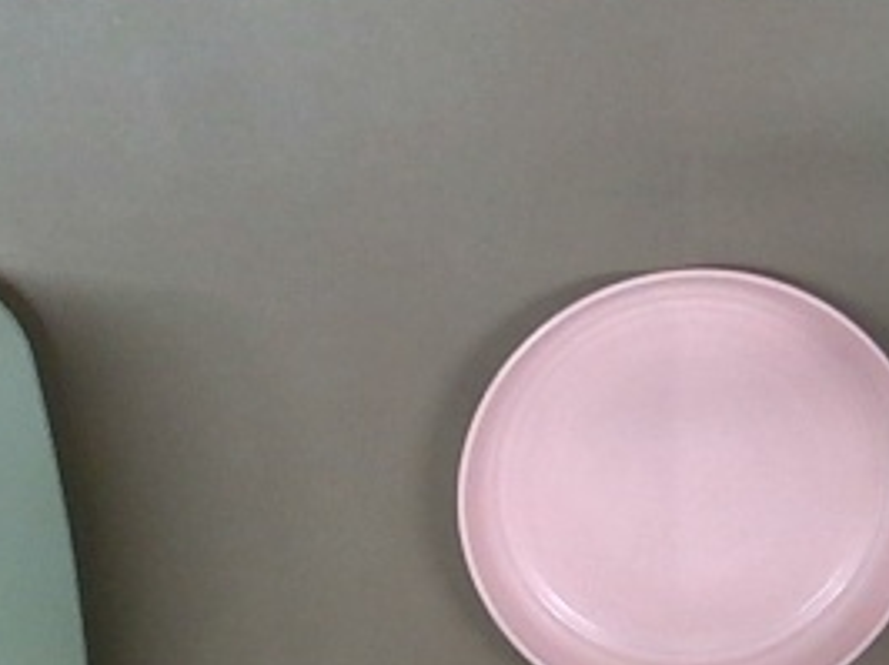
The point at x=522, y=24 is 0.000 meters above the table.
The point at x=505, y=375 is 0.017 meters above the table.
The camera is 0.542 meters above the table.
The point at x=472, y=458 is 0.019 meters above the table.
